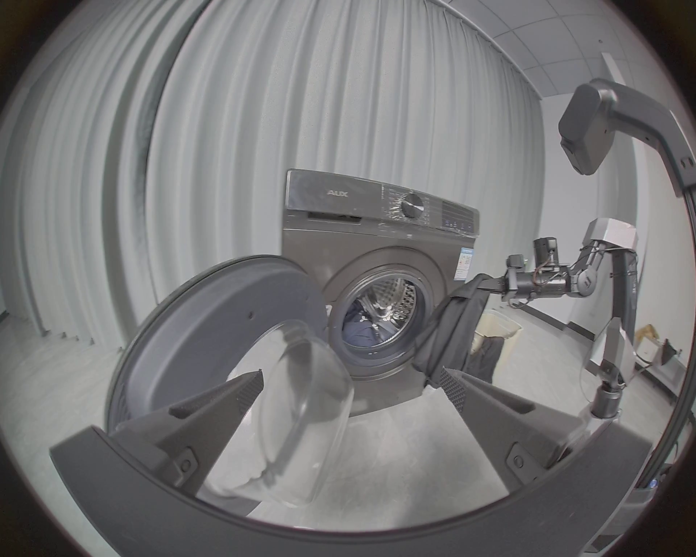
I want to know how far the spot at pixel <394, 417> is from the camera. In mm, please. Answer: The spot at pixel <394, 417> sits about 674 millimetres away.
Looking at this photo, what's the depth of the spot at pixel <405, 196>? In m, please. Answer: Maybe 0.416 metres.
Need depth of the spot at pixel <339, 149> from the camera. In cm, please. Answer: Roughly 87.3 centimetres from the viewpoint.
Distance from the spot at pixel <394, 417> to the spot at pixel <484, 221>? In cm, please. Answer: My estimate is 152.3 centimetres.
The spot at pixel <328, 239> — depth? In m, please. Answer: Around 0.408 metres.
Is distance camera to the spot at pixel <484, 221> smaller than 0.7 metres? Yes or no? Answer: no
